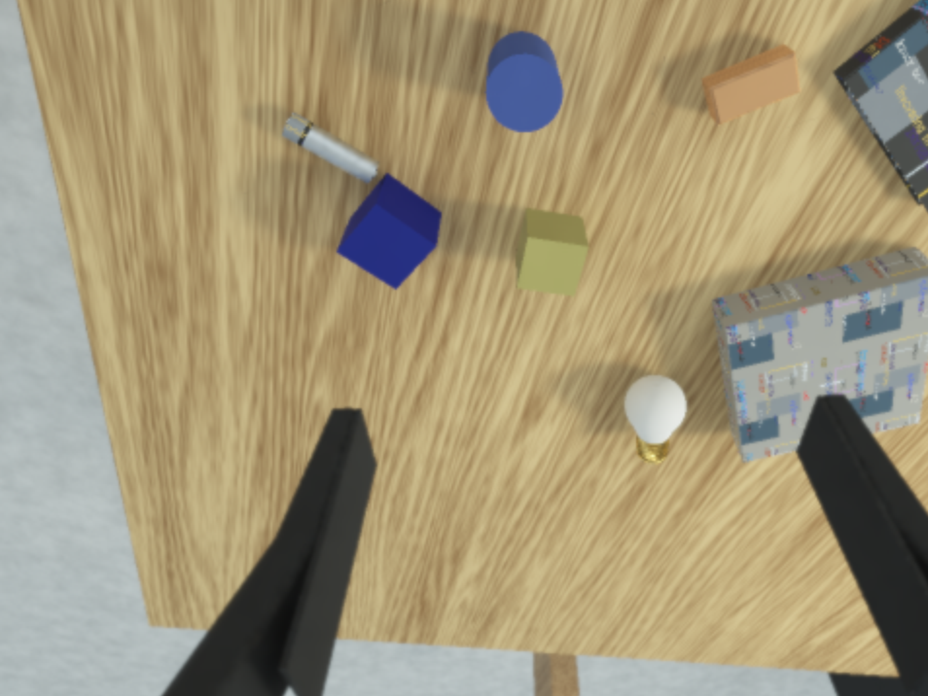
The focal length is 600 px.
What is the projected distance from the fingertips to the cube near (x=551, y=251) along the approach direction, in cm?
22.9 cm
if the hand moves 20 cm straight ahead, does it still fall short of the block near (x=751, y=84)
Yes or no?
yes
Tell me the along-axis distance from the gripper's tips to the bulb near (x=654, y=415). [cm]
22.6 cm
